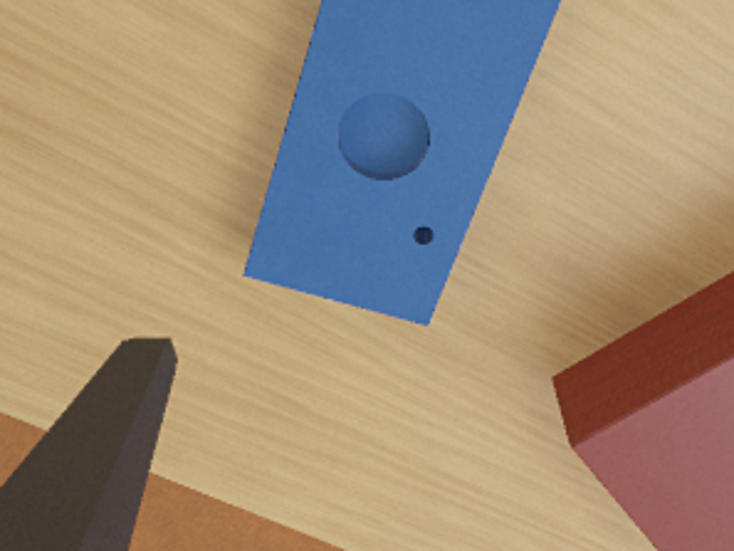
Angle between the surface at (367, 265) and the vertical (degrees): 90
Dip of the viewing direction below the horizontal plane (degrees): 60
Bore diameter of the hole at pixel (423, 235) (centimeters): 0.7
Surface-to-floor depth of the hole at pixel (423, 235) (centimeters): 1.1
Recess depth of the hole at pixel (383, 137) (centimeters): 0.6
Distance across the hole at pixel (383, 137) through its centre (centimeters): 2.9
